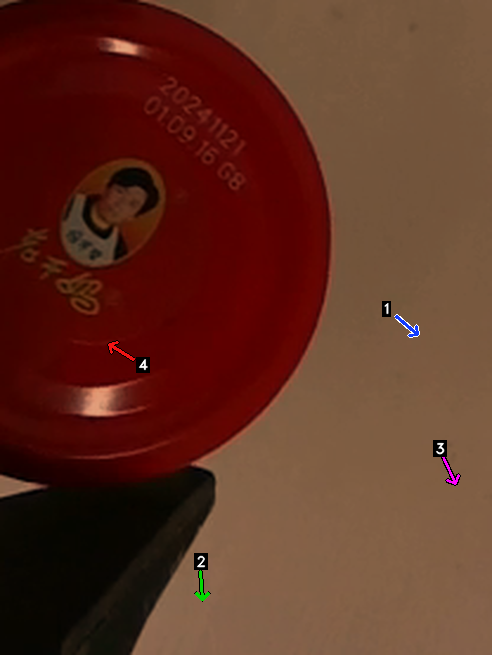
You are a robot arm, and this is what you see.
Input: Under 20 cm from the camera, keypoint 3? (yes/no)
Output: No
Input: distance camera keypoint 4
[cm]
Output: 11.8
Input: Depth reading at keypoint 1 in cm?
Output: 27.9
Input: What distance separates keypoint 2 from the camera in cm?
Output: 27.2
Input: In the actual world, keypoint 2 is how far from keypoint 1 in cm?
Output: 9.9
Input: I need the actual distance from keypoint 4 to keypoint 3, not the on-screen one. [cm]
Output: 19.3
